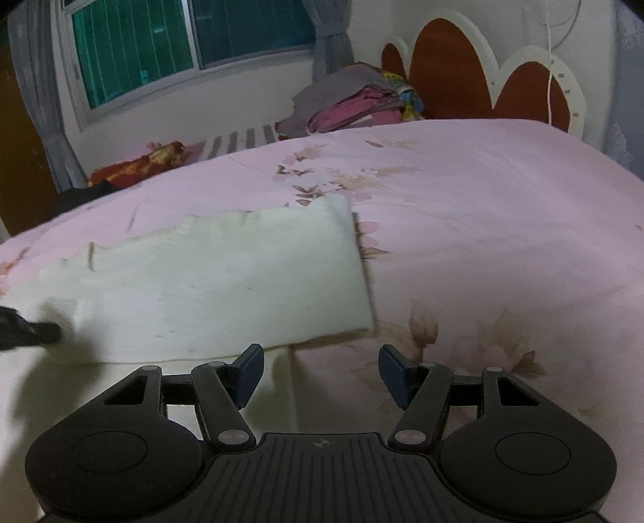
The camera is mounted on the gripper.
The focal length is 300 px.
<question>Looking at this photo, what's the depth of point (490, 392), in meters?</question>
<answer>0.07 meters, roughly.</answer>
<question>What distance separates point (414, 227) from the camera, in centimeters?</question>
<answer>Roughly 27 centimeters.</answer>
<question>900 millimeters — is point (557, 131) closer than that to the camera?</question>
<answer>Yes.</answer>
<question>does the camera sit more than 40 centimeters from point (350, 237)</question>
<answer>No.</answer>
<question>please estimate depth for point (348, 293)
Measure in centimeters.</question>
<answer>22 centimeters.</answer>
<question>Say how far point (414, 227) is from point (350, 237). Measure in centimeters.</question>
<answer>About 6 centimeters.</answer>
